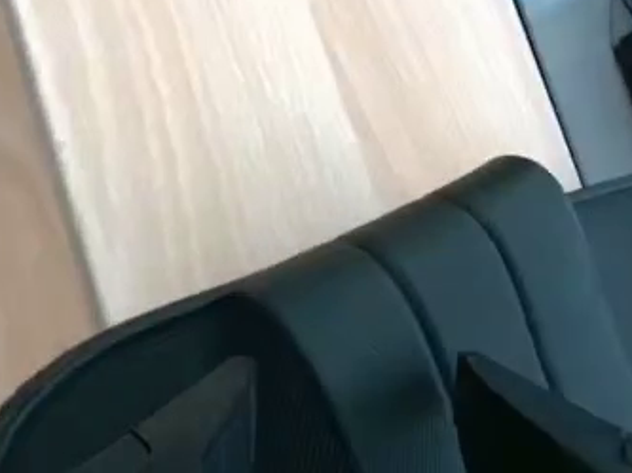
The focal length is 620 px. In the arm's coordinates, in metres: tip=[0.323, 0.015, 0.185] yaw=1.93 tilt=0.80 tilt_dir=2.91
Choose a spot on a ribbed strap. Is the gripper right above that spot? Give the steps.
Ribbed strap: pixel (348, 367)
Going straight down, the gripper lands at: (353, 378)
Gap right in the picture ≈ -0.002 m
Gap up in the picture ≈ 0.002 m
Picture right, in the arm's axes = (cos(yaw), sin(yaw)) = (cos(1.93), sin(1.93)) = (-0.352, 0.936)
Picture up, in the arm's axes = (-sin(yaw), cos(yaw)) = (-0.936, -0.352)
Move = gap right × picture right + gap up × picture up = -0.002 × (-0.352, 0.936) + 0.002 × (-0.936, -0.352) = (-0.001, -0.003) m
Goal = tip + move = (0.323, 0.015) + (-0.001, -0.003) = (0.322, 0.012) m
Distance to move = √((-0.001)² + (-0.003)²) = 0.003 m
Lined up (within 0.02 m)? 0.003 < 0.02, so yes
